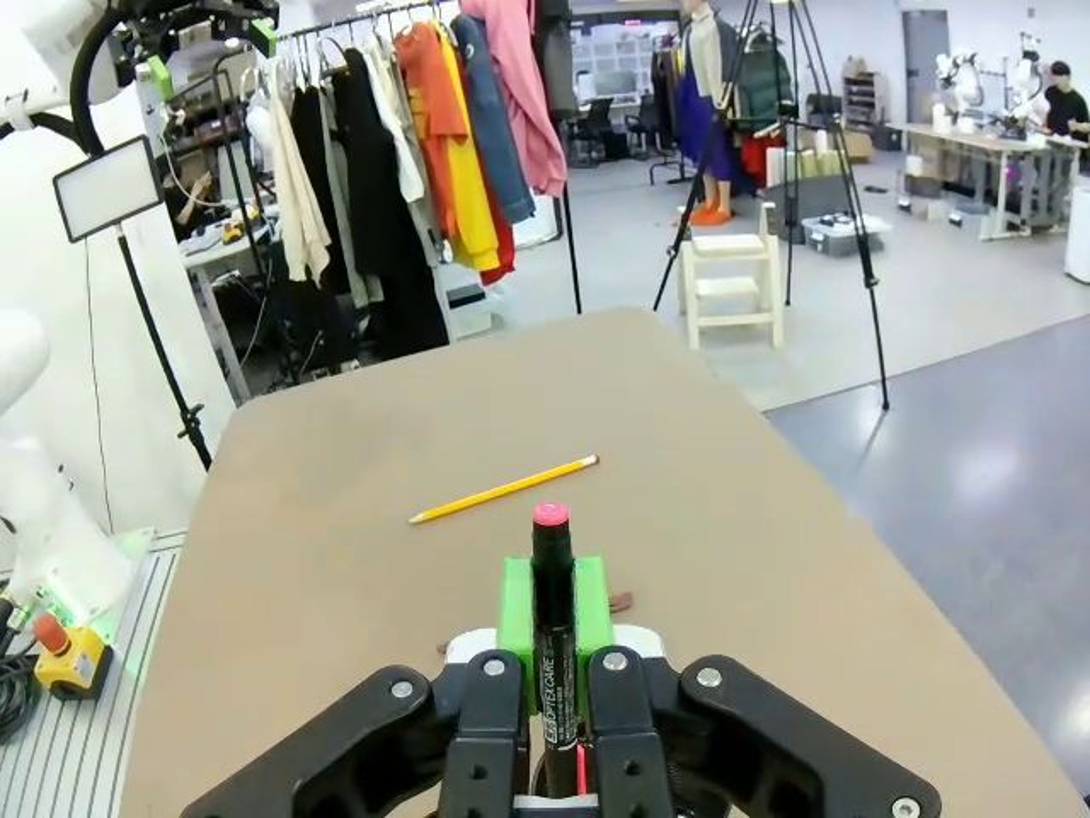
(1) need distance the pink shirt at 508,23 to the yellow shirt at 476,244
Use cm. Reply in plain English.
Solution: I'd say 66.8 centimeters.
